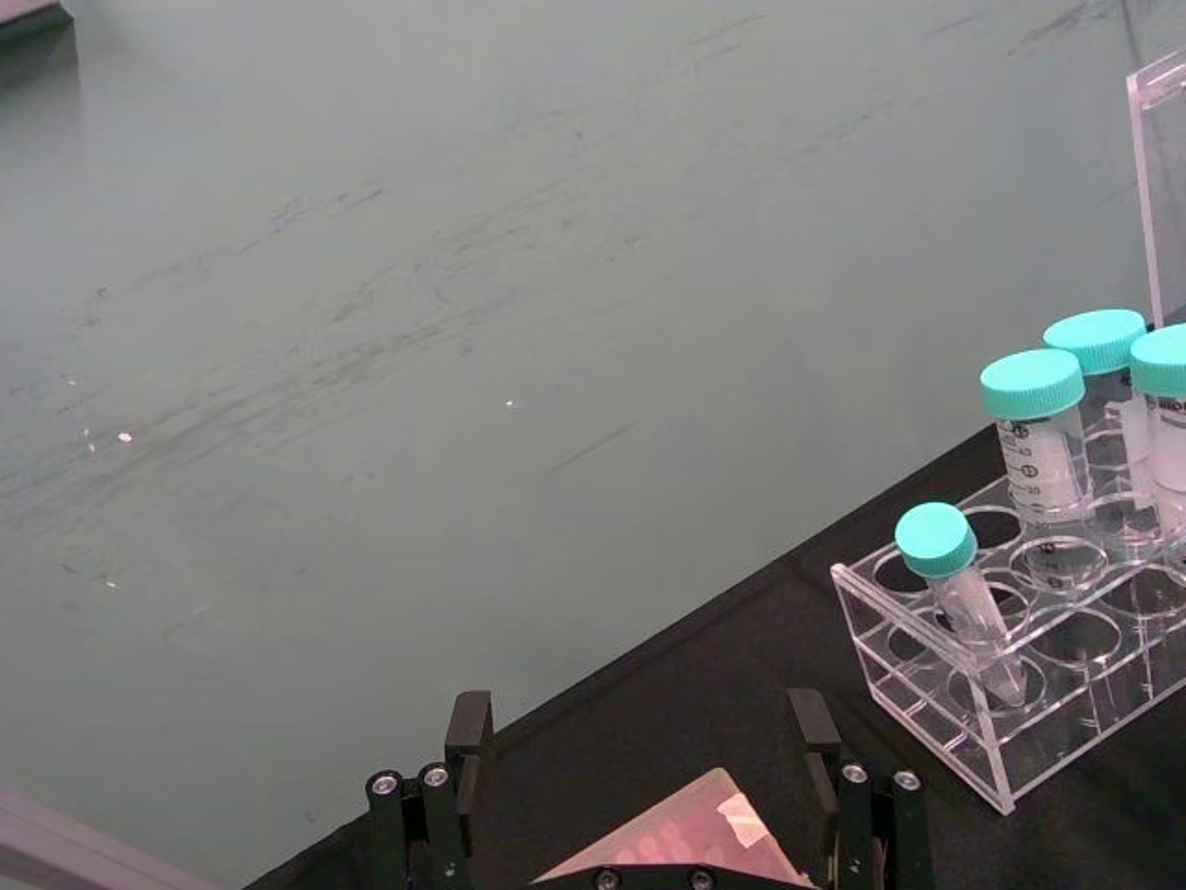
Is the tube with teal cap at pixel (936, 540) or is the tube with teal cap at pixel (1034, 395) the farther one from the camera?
The tube with teal cap at pixel (936, 540)

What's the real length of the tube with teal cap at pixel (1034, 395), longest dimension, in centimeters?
7.0 cm

